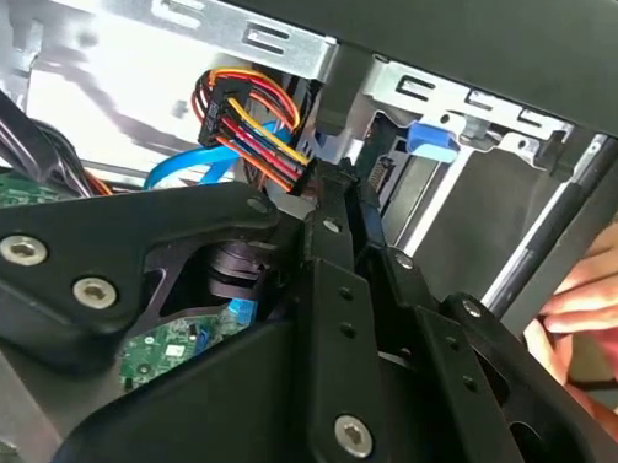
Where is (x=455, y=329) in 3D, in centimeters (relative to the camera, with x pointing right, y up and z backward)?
(2.9, -2.0, -9.8)

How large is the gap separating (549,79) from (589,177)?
0.169 ft

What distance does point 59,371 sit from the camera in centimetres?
6.7

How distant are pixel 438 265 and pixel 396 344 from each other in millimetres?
172

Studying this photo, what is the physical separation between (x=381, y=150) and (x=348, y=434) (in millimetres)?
125

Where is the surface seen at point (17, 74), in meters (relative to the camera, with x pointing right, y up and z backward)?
(-0.128, 0.069, -0.210)

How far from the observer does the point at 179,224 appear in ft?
0.303

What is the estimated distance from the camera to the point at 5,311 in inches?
2.53

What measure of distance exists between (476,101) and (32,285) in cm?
13.2

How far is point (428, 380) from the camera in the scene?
0.282 feet

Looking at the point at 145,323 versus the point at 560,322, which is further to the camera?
the point at 560,322

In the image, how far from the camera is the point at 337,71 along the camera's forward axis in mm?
133

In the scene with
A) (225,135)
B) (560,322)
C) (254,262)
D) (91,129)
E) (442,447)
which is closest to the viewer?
(442,447)

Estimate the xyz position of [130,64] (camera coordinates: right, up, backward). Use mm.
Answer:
(-102, 96, -276)

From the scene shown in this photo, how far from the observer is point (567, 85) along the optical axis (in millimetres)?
150

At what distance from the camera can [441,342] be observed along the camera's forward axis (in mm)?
91

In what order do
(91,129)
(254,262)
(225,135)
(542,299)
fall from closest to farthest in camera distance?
1. (254,262)
2. (225,135)
3. (542,299)
4. (91,129)

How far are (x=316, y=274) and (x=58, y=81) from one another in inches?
9.72

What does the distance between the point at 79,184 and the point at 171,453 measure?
0.199m

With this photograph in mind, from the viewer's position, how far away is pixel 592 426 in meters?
0.093

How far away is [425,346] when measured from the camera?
0.298 feet

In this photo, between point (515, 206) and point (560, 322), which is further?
point (560, 322)

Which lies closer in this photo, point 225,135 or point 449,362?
point 449,362
